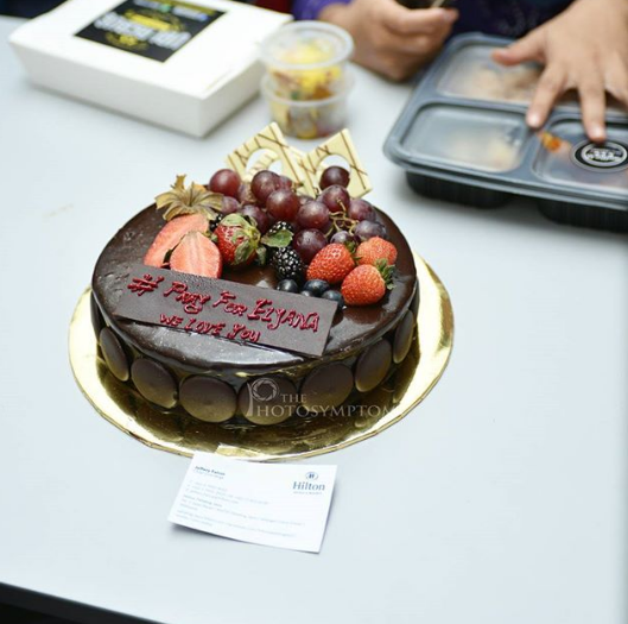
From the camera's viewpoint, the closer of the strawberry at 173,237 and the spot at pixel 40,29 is the strawberry at 173,237.
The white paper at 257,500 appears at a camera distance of 713 mm.
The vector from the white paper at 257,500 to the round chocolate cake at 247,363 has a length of 81 mm.
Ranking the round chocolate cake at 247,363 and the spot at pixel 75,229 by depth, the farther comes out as the spot at pixel 75,229.
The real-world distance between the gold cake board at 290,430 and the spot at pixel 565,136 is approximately 360 mm.
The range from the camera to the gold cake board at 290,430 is 747 mm.
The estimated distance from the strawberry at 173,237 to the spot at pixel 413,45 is 361 mm.
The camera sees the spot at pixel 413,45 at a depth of 1042 mm.
